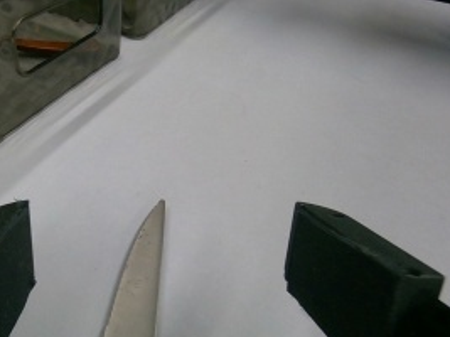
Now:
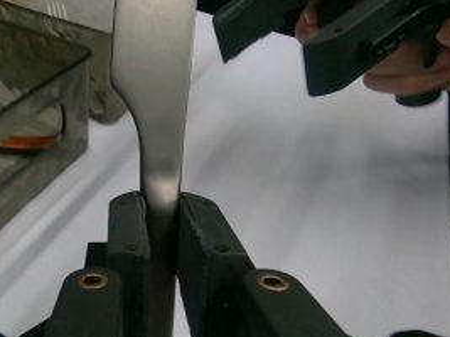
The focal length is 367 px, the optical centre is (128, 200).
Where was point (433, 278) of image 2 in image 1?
out of view
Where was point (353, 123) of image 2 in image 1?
[375, 42]
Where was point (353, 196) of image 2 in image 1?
[376, 96]
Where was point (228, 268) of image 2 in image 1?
on the gripper
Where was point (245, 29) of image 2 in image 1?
moved
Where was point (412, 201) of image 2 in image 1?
[435, 101]
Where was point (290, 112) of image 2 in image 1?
[313, 32]
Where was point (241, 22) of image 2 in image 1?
moved
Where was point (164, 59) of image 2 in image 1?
out of view
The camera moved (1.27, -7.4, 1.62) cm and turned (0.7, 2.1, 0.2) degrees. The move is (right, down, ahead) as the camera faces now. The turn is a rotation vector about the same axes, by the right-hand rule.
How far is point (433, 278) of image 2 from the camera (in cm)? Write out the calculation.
Match in image 1: out of view, so can't triangulate
Estimated depth ≈ 22.6 cm
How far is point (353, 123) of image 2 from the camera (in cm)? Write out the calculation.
Match in image 1: (375, 42)
Lens distortion: small
Without the rotation = (375, 42) rotated by (-0.7, -2.1, -0.2) degrees = (354, 50)
Parallax in y = 50 − 123 = -73 px
Pixels from centre = 50 − 200 = -150 px
Depth = (focal length × move down − pixels from centre × move ahead) ÷ parallax = (367 × (-7.4) − (-150) × 1.62) ÷ (-73) = (-2715.8 − (-243)) ÷ (-73) = -2472.8 ÷ (-73) = 33.9 cm
